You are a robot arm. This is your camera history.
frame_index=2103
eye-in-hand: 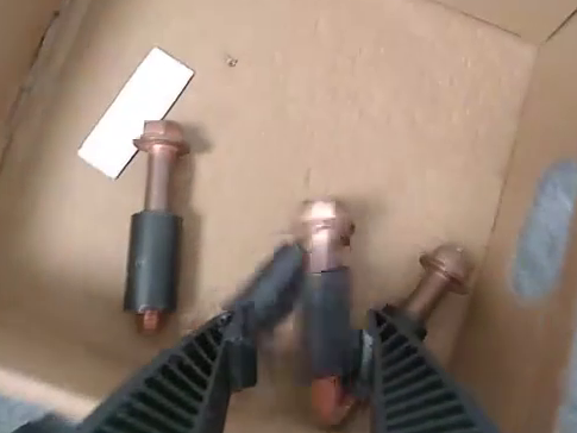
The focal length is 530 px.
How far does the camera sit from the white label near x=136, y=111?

approximately 0.205 m

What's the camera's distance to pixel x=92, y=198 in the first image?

approximately 0.200 m

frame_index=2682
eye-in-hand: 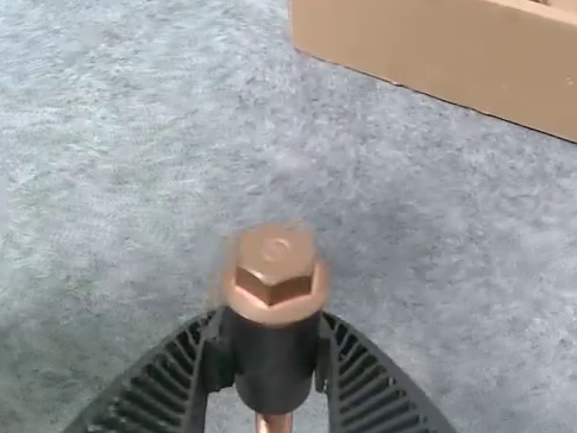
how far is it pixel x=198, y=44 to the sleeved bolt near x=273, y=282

approximately 0.254 m

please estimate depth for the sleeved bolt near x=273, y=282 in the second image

approximately 0.106 m

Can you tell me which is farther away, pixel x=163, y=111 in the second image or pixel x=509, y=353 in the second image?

pixel x=163, y=111 in the second image

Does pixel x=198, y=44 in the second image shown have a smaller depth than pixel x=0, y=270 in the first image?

nope

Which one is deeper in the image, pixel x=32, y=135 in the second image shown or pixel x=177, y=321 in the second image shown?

pixel x=32, y=135 in the second image shown

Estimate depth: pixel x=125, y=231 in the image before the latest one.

approximately 0.199 m

